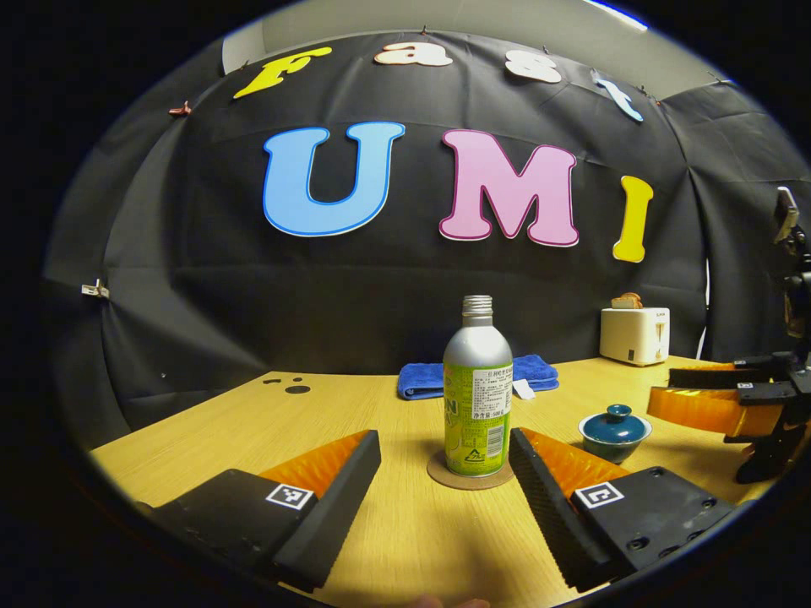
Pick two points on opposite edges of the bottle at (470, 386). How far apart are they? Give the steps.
Physical span ≈ 6.1 cm
Endpoints: (443, 386), (511, 386)
Apparent span = 511 - 443 = 68 px
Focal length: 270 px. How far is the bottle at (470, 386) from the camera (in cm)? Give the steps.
Depth = focal length * physical span / apparent span = 270 * 6.1 / 68 = 24.2 cm
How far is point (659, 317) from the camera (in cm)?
52.4
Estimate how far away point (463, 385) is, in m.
0.226
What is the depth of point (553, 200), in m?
0.576
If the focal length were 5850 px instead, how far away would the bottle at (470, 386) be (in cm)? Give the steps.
Depth = focal length * physical span / apparent span = 5850 * 6.1 / 68 = 524.8 cm
